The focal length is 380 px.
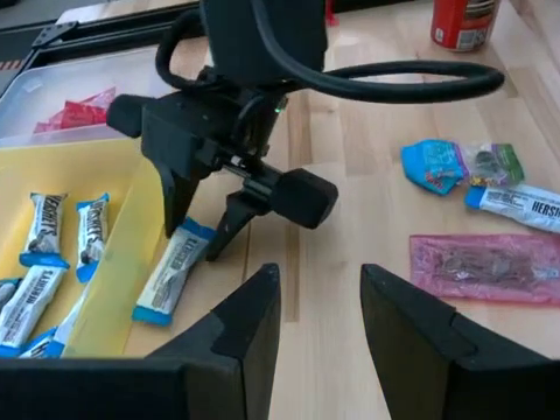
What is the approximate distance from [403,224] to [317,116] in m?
0.16

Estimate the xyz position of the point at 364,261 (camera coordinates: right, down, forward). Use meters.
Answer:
(0.066, 0.041, 0.294)

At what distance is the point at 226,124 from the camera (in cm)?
23.3

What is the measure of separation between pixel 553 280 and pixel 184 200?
28.2 cm

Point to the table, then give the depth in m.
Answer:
[249, 251], 0.321 m

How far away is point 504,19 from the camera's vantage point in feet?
1.46

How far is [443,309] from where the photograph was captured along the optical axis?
75mm

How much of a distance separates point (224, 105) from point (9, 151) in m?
0.25

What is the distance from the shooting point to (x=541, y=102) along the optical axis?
357 mm

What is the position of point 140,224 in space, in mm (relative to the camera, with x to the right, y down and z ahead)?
(-115, 12, 312)

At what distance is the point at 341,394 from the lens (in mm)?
242

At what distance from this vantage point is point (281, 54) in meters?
0.17

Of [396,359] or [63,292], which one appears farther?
[63,292]

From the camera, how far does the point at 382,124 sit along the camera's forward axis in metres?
0.38

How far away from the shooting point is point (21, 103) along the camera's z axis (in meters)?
0.45

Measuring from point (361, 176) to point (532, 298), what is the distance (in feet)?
0.53

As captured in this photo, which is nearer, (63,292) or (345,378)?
(345,378)

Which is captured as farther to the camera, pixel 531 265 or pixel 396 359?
pixel 531 265
